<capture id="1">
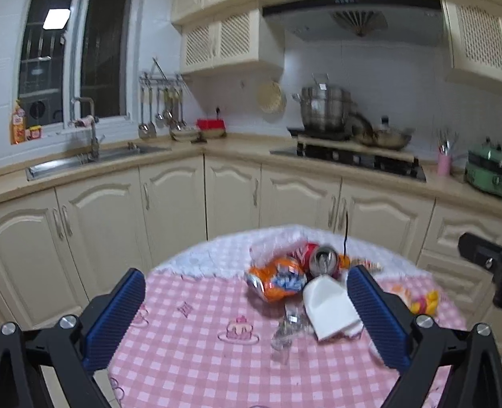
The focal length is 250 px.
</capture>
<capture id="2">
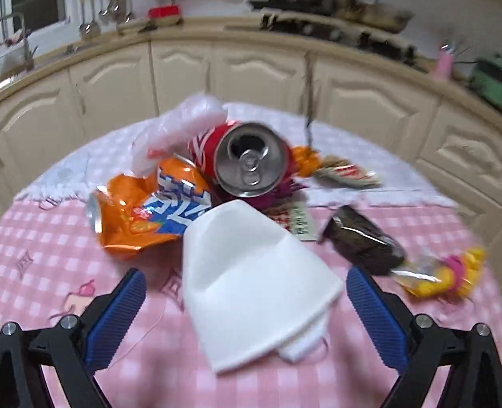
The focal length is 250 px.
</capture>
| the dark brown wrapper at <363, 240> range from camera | 0.17m |
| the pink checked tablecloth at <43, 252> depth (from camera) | 0.16m |
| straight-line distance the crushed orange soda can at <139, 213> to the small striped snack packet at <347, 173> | 0.20m |
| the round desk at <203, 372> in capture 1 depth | 0.24m |
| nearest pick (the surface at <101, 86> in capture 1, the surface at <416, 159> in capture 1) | the surface at <416, 159> in capture 1 |
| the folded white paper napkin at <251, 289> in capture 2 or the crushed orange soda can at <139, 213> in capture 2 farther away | the crushed orange soda can |
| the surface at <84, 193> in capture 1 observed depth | 0.89m |
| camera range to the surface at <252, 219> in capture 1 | 1.32m |
